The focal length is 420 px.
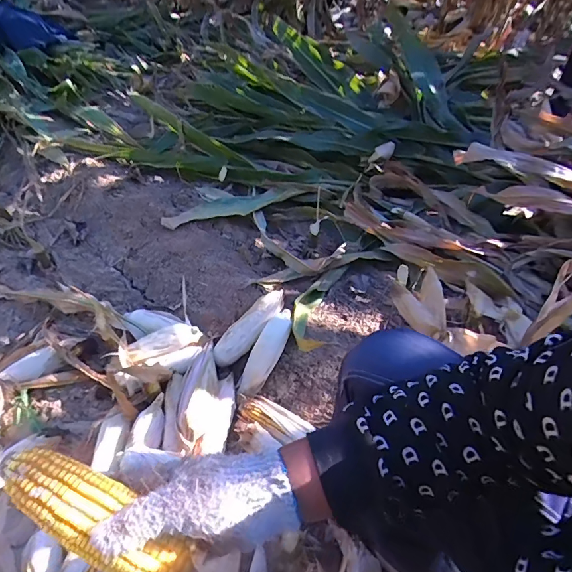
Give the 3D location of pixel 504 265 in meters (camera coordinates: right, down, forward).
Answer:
(0.623, -0.058, 1.188)

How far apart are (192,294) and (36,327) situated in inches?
17.15

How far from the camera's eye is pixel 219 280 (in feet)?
3.824

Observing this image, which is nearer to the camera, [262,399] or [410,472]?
[410,472]

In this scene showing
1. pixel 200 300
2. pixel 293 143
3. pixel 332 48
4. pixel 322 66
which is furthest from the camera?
pixel 332 48

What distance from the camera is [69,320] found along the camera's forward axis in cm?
117.6

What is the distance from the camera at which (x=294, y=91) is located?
1566 millimetres

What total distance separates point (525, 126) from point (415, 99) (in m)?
0.503

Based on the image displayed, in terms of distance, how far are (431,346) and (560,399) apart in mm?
184

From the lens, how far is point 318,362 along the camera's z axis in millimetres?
966

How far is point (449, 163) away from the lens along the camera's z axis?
151.3cm

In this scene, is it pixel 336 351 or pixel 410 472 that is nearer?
pixel 410 472

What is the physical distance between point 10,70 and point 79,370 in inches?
76.51

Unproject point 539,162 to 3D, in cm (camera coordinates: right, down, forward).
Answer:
(68.0, -33.0, 111.9)

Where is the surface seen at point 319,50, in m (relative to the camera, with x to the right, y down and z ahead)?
(0.149, -1.049, 1.853)

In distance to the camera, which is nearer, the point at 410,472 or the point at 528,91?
the point at 410,472

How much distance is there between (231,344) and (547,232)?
99.2 centimetres

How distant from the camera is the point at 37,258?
1.319 meters

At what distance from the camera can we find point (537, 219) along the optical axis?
1243 mm

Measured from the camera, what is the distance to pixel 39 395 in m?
0.987

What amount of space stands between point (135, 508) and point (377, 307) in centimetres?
93.3

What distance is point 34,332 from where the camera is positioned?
1129 millimetres

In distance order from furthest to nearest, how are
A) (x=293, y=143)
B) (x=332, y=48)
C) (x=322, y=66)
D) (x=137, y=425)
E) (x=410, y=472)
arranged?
(x=332, y=48), (x=322, y=66), (x=293, y=143), (x=137, y=425), (x=410, y=472)
